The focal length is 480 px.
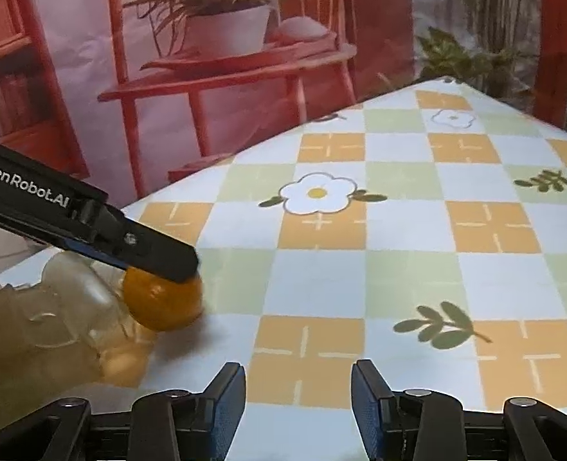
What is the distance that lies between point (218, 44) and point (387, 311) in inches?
26.41

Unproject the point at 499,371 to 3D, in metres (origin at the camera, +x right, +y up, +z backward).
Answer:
(0.101, -0.065, -0.202)

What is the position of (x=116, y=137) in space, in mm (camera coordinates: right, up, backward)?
(-309, 173, -840)

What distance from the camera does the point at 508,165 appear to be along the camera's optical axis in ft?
1.132

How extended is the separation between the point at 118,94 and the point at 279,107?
0.294m

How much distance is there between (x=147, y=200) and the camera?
0.372 meters

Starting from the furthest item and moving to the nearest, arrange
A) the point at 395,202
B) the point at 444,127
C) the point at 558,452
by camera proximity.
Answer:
1. the point at 444,127
2. the point at 395,202
3. the point at 558,452

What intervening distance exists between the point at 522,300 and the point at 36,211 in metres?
0.234

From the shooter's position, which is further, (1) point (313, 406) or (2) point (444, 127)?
(2) point (444, 127)

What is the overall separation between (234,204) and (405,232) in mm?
124

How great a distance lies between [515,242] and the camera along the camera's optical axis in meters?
0.272

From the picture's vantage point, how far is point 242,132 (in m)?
0.882

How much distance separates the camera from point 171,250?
0.697ft

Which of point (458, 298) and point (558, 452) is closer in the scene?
point (558, 452)

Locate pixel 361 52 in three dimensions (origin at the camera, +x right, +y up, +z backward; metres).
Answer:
(0.138, 0.324, -0.821)

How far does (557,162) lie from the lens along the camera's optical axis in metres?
0.343

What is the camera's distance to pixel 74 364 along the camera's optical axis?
0.737 ft

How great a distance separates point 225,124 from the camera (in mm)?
870

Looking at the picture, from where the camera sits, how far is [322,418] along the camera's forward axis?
7.81 inches

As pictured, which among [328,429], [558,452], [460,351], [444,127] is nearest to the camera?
[558,452]

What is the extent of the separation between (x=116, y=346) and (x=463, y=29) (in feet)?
2.743

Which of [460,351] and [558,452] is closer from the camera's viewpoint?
[558,452]

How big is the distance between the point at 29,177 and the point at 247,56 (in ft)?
2.327
